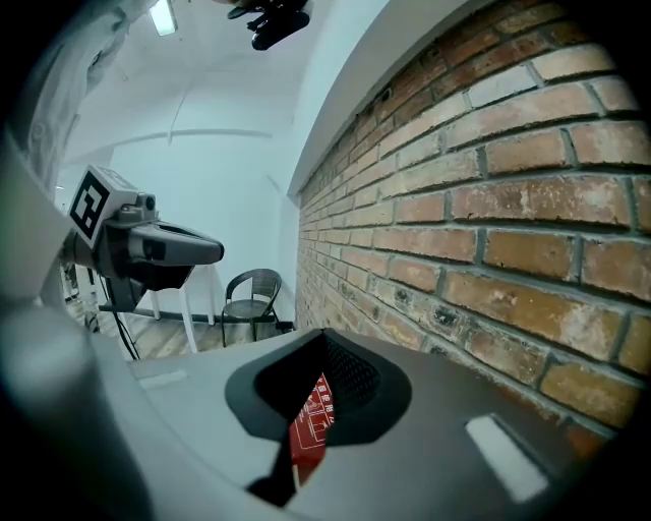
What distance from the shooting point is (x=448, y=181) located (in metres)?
0.188

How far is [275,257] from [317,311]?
908mm

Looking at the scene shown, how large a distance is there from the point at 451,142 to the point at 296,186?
1.166 m

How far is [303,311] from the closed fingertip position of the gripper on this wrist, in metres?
1.117

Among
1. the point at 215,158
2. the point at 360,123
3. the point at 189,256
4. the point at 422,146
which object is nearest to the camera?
the point at 189,256

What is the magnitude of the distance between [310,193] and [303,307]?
0.843 meters

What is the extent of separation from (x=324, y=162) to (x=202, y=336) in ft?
6.036

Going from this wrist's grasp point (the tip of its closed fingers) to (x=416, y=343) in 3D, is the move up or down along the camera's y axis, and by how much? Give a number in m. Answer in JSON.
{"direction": "down", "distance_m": 0.106}

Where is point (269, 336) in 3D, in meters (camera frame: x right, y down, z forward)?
(-0.572, 0.827, 1.398)

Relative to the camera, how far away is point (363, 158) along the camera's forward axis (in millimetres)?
421

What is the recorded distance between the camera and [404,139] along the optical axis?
0.265 m

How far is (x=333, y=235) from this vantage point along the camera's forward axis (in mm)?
629

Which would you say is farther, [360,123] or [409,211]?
[360,123]

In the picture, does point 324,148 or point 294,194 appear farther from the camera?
point 294,194

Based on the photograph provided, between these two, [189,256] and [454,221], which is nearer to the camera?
[189,256]

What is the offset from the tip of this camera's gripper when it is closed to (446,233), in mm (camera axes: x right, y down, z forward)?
(189, -85, 92)

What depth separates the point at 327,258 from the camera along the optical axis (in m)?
0.693

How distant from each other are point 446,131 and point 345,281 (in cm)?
46.6

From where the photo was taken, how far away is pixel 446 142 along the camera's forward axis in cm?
18.0

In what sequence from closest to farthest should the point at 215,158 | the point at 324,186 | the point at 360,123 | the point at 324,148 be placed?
the point at 360,123 → the point at 324,148 → the point at 324,186 → the point at 215,158

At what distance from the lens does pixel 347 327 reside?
47.3 cm

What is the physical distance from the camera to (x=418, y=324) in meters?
0.233

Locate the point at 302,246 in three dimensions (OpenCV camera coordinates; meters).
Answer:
(-0.188, -0.063, 1.238)

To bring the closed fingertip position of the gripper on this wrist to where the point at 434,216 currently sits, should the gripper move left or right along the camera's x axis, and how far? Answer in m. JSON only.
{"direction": "right", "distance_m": 0.184}

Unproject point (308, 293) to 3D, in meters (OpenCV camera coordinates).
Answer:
(-0.112, 0.257, 0.989)

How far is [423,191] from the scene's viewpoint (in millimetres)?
235

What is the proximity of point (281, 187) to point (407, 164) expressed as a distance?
1434 millimetres
